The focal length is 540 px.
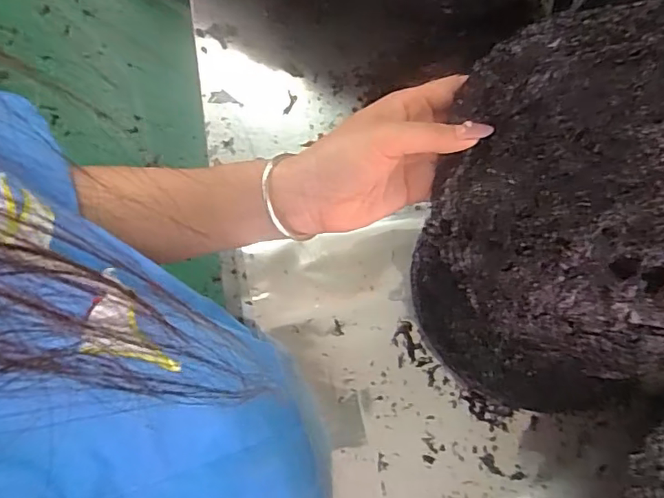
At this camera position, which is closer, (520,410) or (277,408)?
(277,408)

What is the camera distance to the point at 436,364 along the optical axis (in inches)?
18.87

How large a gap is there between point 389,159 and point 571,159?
0.356 feet

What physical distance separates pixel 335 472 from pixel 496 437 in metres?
0.14

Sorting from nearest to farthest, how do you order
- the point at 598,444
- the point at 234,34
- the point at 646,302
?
the point at 646,302, the point at 598,444, the point at 234,34

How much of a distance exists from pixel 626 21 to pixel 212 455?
327mm

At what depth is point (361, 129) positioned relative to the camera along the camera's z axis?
0.32m

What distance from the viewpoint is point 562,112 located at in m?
0.31

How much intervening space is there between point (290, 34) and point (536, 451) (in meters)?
0.48

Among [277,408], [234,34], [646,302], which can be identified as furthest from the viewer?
[234,34]

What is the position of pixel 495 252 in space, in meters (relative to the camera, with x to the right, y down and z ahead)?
(0.106, 0.002, 0.342)

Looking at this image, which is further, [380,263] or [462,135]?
[380,263]

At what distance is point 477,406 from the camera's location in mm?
471

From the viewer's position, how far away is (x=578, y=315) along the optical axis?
0.33m

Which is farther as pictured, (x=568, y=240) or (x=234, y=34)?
(x=234, y=34)

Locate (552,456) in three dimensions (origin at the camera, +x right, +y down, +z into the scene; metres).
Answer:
(0.191, 0.179, 0.455)

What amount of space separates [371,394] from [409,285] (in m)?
0.10

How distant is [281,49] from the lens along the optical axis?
0.58 meters

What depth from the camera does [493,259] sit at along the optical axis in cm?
34.4

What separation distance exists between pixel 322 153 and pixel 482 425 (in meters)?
0.29

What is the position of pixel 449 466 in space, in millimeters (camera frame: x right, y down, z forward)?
(102, 186, 458)

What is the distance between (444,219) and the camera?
1.146 ft

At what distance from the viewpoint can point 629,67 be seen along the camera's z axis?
0.28 meters
